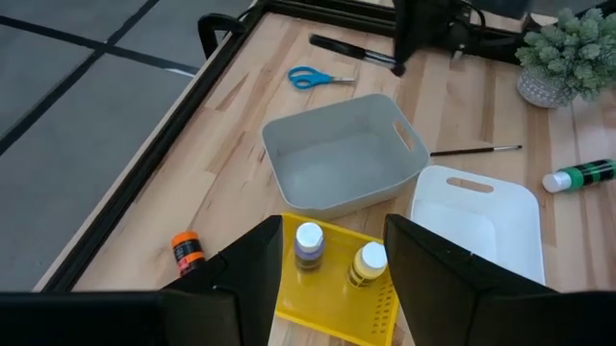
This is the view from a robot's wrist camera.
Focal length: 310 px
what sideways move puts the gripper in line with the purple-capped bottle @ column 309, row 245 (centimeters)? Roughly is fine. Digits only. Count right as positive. -1
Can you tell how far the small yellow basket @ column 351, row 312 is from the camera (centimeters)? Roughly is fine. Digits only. 37
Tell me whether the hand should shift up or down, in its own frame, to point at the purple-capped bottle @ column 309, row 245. down
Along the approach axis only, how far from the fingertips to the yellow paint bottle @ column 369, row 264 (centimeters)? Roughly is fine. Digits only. 16
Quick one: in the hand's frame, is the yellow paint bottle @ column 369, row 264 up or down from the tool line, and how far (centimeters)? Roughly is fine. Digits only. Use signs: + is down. 13
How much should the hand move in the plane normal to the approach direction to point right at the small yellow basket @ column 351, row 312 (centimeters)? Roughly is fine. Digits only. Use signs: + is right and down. 4, 23
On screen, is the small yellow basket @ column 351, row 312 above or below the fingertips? below
